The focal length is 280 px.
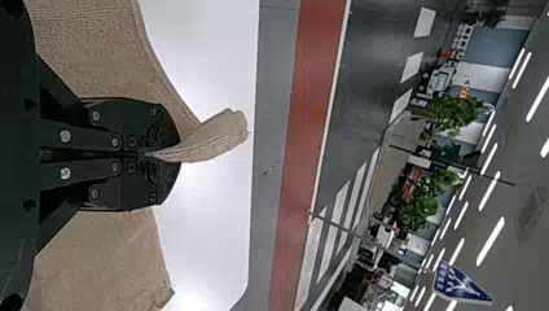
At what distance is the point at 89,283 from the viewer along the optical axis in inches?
14.71

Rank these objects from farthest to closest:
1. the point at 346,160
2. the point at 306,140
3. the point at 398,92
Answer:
the point at 398,92 → the point at 346,160 → the point at 306,140

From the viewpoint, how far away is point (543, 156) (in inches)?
189.62

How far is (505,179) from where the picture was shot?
6492 millimetres

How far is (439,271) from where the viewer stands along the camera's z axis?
288.8 cm

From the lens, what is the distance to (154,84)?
14.50 inches

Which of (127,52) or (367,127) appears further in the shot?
(367,127)

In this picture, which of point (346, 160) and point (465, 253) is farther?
point (465, 253)

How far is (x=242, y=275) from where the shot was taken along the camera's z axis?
79.3cm

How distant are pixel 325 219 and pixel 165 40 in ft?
11.82

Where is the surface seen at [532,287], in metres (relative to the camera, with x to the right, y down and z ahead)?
(3.286, 1.690, 3.548)

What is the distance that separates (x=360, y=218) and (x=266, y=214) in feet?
16.55

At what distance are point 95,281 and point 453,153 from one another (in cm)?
691.1

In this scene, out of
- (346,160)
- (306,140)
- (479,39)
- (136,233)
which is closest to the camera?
(136,233)

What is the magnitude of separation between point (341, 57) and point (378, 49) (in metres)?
1.31

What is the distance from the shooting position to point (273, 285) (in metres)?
3.64

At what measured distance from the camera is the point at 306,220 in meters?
3.84

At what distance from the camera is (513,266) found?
430.6 centimetres

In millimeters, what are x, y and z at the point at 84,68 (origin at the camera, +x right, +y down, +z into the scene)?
(-204, -93, 298)

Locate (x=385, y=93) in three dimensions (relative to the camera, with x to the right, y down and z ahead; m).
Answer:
(2.061, -1.126, 5.213)

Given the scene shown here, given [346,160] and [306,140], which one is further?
[346,160]

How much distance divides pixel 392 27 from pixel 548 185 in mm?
3391

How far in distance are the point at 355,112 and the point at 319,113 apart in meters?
1.20
